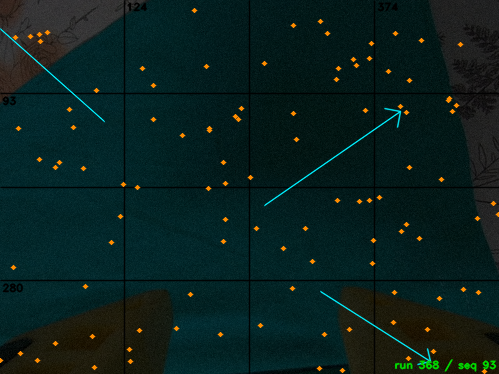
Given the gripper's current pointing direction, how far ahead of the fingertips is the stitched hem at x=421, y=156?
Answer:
38 mm
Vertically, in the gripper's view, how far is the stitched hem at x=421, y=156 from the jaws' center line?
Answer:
34 mm up
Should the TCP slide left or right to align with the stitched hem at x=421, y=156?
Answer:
right
